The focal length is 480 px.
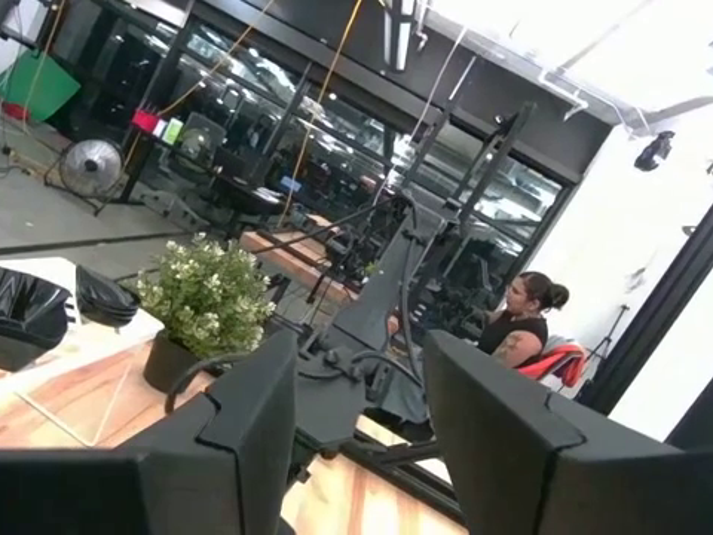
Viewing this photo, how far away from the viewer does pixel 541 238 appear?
172.25 inches

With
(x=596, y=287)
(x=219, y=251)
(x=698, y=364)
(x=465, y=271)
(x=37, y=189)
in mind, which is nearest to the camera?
(x=219, y=251)

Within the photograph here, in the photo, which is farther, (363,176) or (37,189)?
(363,176)

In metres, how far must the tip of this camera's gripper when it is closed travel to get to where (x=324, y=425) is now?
0.282

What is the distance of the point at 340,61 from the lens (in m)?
4.406

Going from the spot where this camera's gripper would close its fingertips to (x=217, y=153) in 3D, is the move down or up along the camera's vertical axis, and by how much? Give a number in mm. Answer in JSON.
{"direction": "up", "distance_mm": 995}

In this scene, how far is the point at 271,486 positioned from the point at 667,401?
12.438 feet

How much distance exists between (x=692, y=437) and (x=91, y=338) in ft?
9.256

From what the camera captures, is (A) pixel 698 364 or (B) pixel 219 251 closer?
(B) pixel 219 251

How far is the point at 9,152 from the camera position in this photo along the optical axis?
384.6 centimetres

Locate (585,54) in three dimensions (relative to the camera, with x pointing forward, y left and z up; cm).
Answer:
(382.9, -175.4, 163.8)

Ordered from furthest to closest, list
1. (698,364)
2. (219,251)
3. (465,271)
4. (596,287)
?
(465,271) → (596,287) → (698,364) → (219,251)

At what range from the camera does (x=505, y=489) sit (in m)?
0.072

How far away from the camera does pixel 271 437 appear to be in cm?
7.4

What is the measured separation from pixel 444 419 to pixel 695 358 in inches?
148.60

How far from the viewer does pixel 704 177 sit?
3889 millimetres

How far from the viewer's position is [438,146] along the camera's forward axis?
4.402 m

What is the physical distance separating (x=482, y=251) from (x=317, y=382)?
4.264m

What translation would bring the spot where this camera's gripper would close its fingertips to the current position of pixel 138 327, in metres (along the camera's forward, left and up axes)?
(0.329, 0.207, -0.037)

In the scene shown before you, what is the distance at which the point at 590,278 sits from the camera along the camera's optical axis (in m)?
4.097

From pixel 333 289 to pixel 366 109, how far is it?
2.921m

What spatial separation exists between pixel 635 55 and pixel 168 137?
3.691 m

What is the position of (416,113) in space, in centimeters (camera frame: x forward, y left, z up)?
(441.4, -53.4, 139.0)

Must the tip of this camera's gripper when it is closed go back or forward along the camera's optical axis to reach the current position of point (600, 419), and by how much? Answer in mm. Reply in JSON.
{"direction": "back", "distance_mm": 41}

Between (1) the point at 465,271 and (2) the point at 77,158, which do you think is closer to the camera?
(2) the point at 77,158

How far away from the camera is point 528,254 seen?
4383mm

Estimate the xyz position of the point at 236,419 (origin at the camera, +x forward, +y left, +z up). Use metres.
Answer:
(0.064, 0.016, -0.021)
